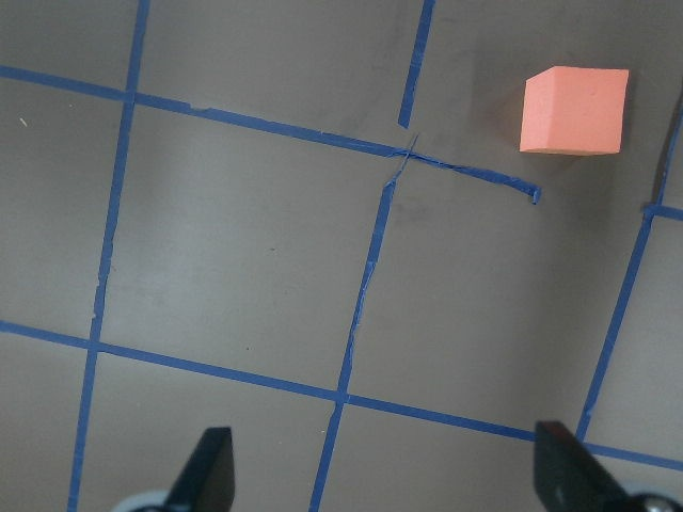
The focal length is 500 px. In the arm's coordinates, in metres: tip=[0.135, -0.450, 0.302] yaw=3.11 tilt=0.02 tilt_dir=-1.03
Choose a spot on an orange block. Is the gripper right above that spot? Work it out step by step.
Orange block: at (572, 104)
Spot straight below the gripper: (362, 290)
Offset right in the picture ≈ 0.162 m
Offset up in the picture ≈ 0.151 m
Picture right, in the arm's axes = (cos(yaw), sin(yaw)) = (cos(3.11), sin(3.11)) = (-1.000, 0.032)
Picture up, in the arm's axes = (-sin(yaw), cos(yaw)) = (-0.032, -1.000)
Move = offset right · picture right + offset up · picture up = 0.162 · (-1.000, 0.032) + 0.151 · (-0.032, -1.000) = (-0.167, -0.146) m
Target = tip + move = (0.135, -0.450) + (-0.167, -0.146) = (-0.032, -0.596) m
Distance to move = √((-0.167)² + (-0.146)²) = 0.222 m
Lined up (within 0.02 m)? 0.222 ≥ 0.02, so no
